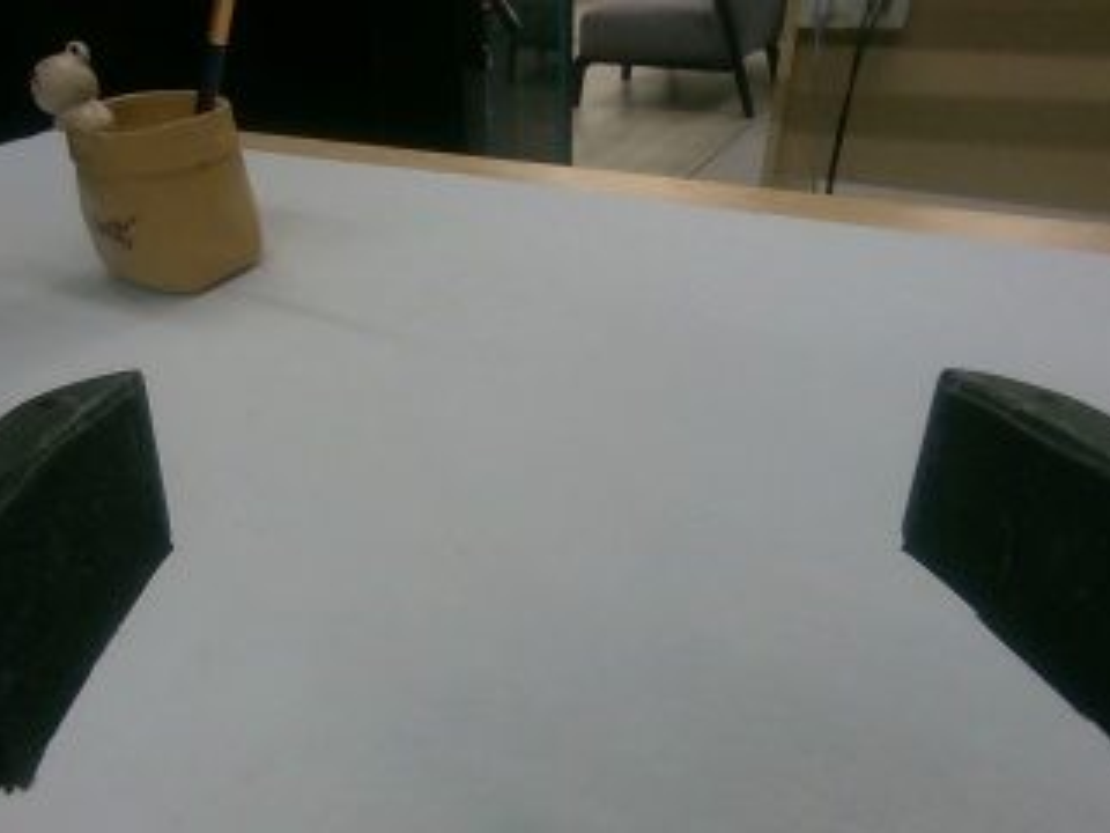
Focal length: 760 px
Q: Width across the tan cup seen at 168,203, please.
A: 7.4 centimetres
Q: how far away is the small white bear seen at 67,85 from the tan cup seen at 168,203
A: 6.4 centimetres
